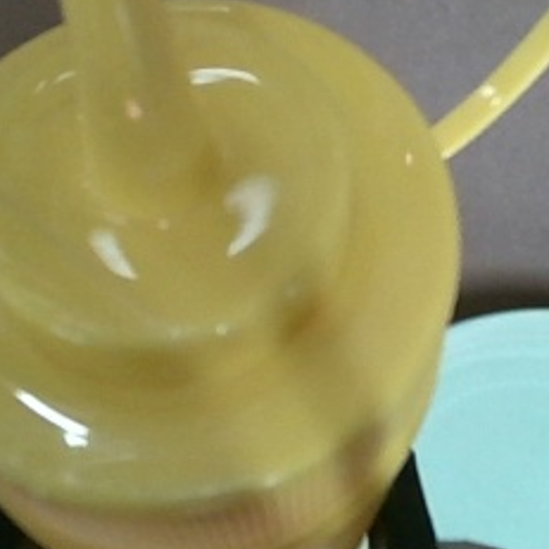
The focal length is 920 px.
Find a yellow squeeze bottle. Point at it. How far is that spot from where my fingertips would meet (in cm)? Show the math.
Where the fingertips would meet: pixel (228, 495), depth ≈ 16.4 cm
Yellow squeeze bottle: pixel (169, 257), depth ≈ 9.6 cm
Ahead = object depth - fingertip depth = 9.6 - 16.4 = -6.8 cm
Right of the fingertips ≈ -0.2 cm
Down from the fingertips ≈ -5.0 cm
Straight-line distance = √(ahead² + right² + down²) = √((-6.8)² + (-0.2)² + (-5.0)²) = 8.4 cm
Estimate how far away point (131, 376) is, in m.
0.094
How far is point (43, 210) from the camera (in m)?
0.098
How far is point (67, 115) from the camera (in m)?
0.101
